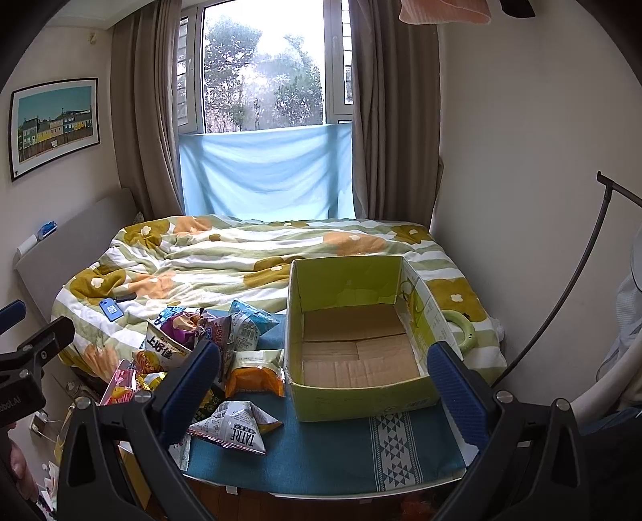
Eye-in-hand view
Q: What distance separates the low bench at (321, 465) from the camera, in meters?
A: Approximately 0.273 meters.
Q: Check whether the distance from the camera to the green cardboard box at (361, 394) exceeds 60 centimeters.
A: no
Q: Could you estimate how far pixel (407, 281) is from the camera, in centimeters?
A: Roughly 49.5 centimeters.
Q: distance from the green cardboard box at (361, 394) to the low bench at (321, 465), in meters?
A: Roughly 0.135 meters.
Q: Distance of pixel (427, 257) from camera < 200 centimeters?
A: yes
